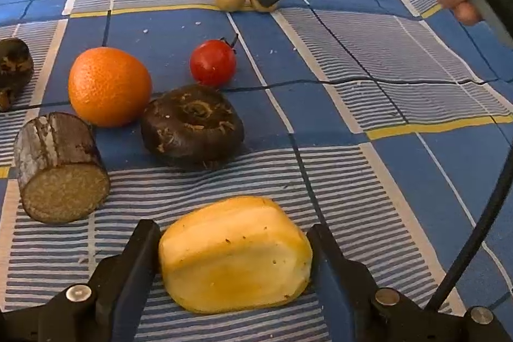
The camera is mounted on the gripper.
From where the picture was taken, the blue checked cloth is about 166 millimetres away.
From where the picture was taken, the peeled yellow fruit chunk is about 97 millimetres away.
For the peeled yellow fruit chunk, the width is 47 millimetres.
The red cherry tomato lies at roughly 177 millimetres from the camera.
